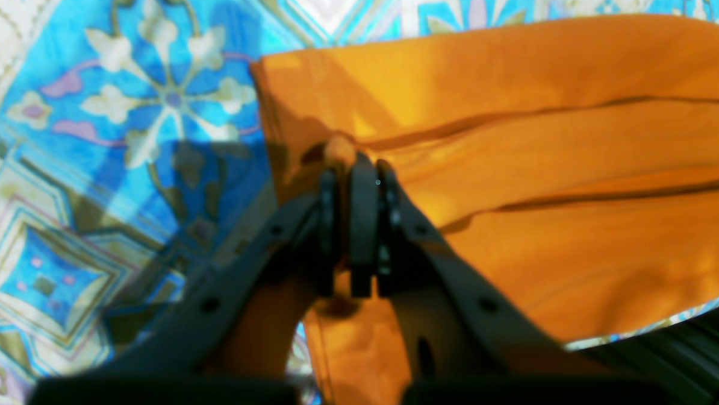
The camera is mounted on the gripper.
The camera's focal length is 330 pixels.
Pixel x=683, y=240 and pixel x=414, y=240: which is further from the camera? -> Pixel x=683, y=240 is the more distant one.
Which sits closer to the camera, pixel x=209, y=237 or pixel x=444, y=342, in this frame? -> It looks like pixel x=444, y=342 is nearer.
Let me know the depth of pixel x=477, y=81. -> Close to 5.5 in.
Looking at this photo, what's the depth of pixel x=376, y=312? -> I'd estimate 6.2 in.
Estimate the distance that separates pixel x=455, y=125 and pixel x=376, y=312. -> Estimated: 3.7 in.
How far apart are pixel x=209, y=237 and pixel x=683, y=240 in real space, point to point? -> Around 10.1 in.
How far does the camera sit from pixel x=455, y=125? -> Close to 5.7 in.
